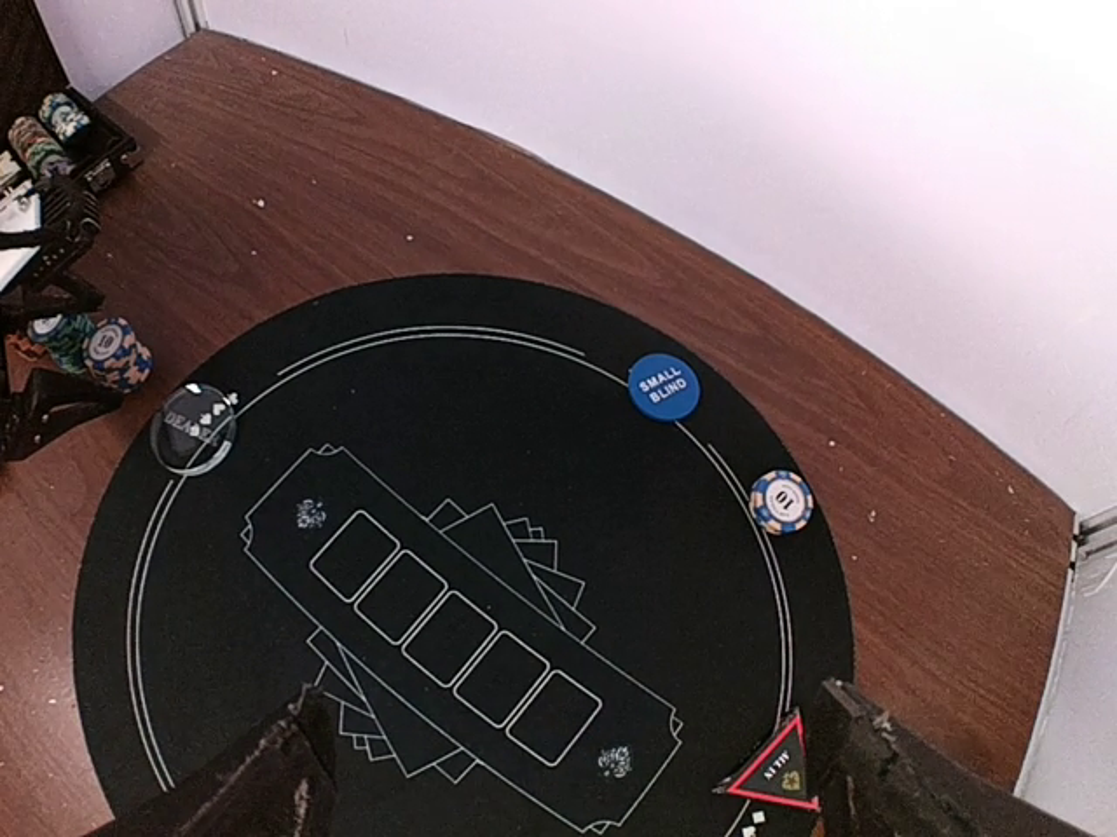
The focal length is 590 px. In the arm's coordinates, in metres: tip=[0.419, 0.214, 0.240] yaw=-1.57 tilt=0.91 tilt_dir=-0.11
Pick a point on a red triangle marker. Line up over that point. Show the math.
Red triangle marker: pixel (774, 776)
Where the gripper would land: (515, 714)
Offset right in the image ~ 0.143 m
Offset up in the image ~ -0.045 m
Image right, in the arm's axes = (cos(yaw), sin(yaw)) = (cos(-1.57), sin(-1.57)) = (0.001, -1.000)
Image up, in the arm's axes = (-sin(yaw), cos(yaw)) = (1.000, 0.001)
Move = offset right * image right + offset up * image up = 0.143 * (0.001, -1.000) + (-0.045) * (1.000, 0.001) = (-0.045, -0.143) m
Goal = tip + move = (0.419, 0.214) + (-0.045, -0.143) = (0.374, 0.071) m
Distance to move = sqrt((-0.045)**2 + (-0.143)**2) = 0.150 m
Lined up before the move (within 0.02 m)? 0.150 >= 0.02, so no
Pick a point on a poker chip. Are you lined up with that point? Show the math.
Poker chip: pixel (781, 501)
Where the gripper would land: (515, 714)
Offset right in the image ~ 0.158 m
Offset up in the image ~ 0.121 m
Image right, in the arm's axes = (cos(yaw), sin(yaw)) = (cos(-1.57), sin(-1.57)) = (0.001, -1.000)
Image up, in the arm's axes = (-sin(yaw), cos(yaw)) = (1.000, 0.001)
Move = offset right * image right + offset up * image up = 0.158 * (0.001, -1.000) + 0.121 * (1.000, 0.001) = (0.121, -0.158) m
Goal = tip + move = (0.419, 0.214) + (0.121, -0.158) = (0.540, 0.056) m
Distance to move = sqrt(0.121**2 + (-0.158)**2) = 0.199 m
Lined up (within 0.02 m)? 0.199 >= 0.02, so no
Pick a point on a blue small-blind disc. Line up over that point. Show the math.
Blue small-blind disc: pixel (665, 387)
Where the gripper would land: (515, 714)
Offset right in the image ~ 0.092 m
Offset up in the image ~ 0.201 m
Image right, in the arm's axes = (cos(yaw), sin(yaw)) = (cos(-1.57), sin(-1.57)) = (0.001, -1.000)
Image up, in the arm's axes = (-sin(yaw), cos(yaw)) = (1.000, 0.001)
Move = offset right * image right + offset up * image up = 0.092 * (0.001, -1.000) + 0.201 * (1.000, 0.001) = (0.201, -0.092) m
Goal = tip + move = (0.419, 0.214) + (0.201, -0.092) = (0.620, 0.122) m
Distance to move = sqrt(0.201**2 + (-0.092)**2) = 0.221 m
Lined up before the move (within 0.02 m)? 0.221 >= 0.02, so no
